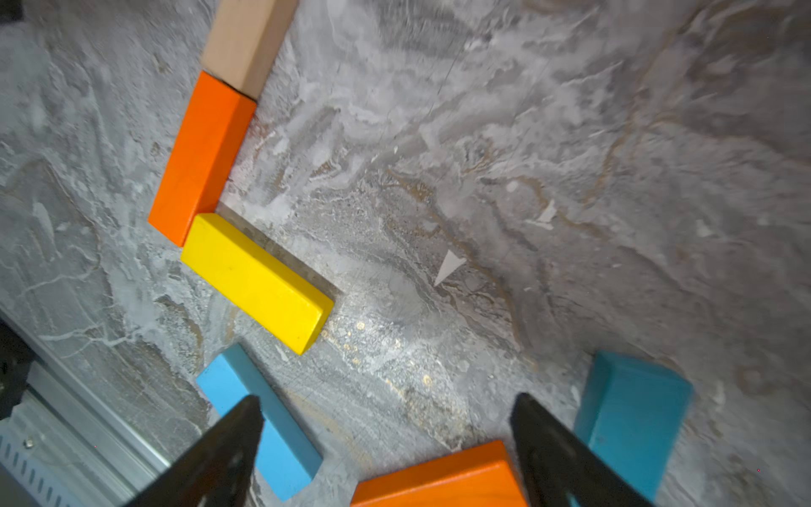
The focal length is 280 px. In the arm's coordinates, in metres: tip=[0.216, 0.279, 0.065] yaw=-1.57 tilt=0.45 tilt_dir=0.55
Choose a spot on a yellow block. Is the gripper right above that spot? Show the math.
Yellow block: at (243, 271)
Going straight down, the gripper lands at: (417, 342)
Gap right in the image ≈ -0.093 m
Gap up in the image ≈ 0.034 m
Image right, in the arm's axes = (cos(yaw), sin(yaw)) = (cos(-1.57), sin(-1.57)) = (0.001, -1.000)
Image up, in the arm's axes = (-sin(yaw), cos(yaw)) = (1.000, 0.001)
Move = gap right × image right + gap up × image up = -0.093 × (0.001, -1.000) + 0.034 × (1.000, 0.001) = (0.034, 0.093) m
Goal = tip + move = (0.216, 0.279) + (0.034, 0.093) = (0.250, 0.372) m
Distance to move = √(0.034² + 0.093²) = 0.099 m
Lined up (within 0.02 m)? 0.099 ≥ 0.02, so no
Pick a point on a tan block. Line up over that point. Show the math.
Tan block: at (251, 23)
Going straight down, the gripper lands at: (417, 342)
Gap right in the image ≈ -0.082 m
Gap up in the image ≈ 0.151 m
Image right, in the arm's axes = (cos(yaw), sin(yaw)) = (cos(-1.57), sin(-1.57)) = (0.001, -1.000)
Image up, in the arm's axes = (-sin(yaw), cos(yaw)) = (1.000, 0.001)
Move = gap right × image right + gap up × image up = -0.082 × (0.001, -1.000) + 0.151 × (1.000, 0.001) = (0.151, 0.082) m
Goal = tip + move = (0.216, 0.279) + (0.151, 0.082) = (0.367, 0.361) m
Distance to move = √(0.151² + 0.082²) = 0.172 m
Lined up before the move (within 0.02 m)? 0.172 ≥ 0.02, so no
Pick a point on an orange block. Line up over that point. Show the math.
Orange block: at (218, 117)
Going straight down, the gripper lands at: (417, 342)
Gap right in the image ≈ -0.105 m
Gap up in the image ≈ 0.111 m
Image right, in the arm's axes = (cos(yaw), sin(yaw)) = (cos(-1.57), sin(-1.57)) = (0.001, -1.000)
Image up, in the arm's axes = (-sin(yaw), cos(yaw)) = (1.000, 0.001)
Move = gap right × image right + gap up × image up = -0.105 × (0.001, -1.000) + 0.111 × (1.000, 0.001) = (0.111, 0.105) m
Goal = tip + move = (0.216, 0.279) + (0.111, 0.105) = (0.327, 0.384) m
Distance to move = √(0.111² + 0.105²) = 0.153 m
Lined up before the move (within 0.02 m)? 0.153 ≥ 0.02, so no
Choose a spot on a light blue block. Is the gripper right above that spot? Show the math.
Light blue block: at (638, 396)
Going straight down, the gripper lands at: (417, 342)
Gap right in the image ≈ 0.094 m
Gap up in the image ≈ -0.006 m
Image right, in the arm's axes = (cos(yaw), sin(yaw)) = (cos(-1.57), sin(-1.57)) = (0.001, -1.000)
Image up, in the arm's axes = (-sin(yaw), cos(yaw)) = (1.000, 0.001)
Move = gap right × image right + gap up × image up = 0.094 × (0.001, -1.000) + (-0.006) × (1.000, 0.001) = (-0.006, -0.094) m
Goal = tip + move = (0.216, 0.279) + (-0.006, -0.094) = (0.210, 0.185) m
Distance to move = √((-0.006)² + (-0.094)²) = 0.094 m
Lined up (within 0.02 m)? 0.094 ≥ 0.02, so no
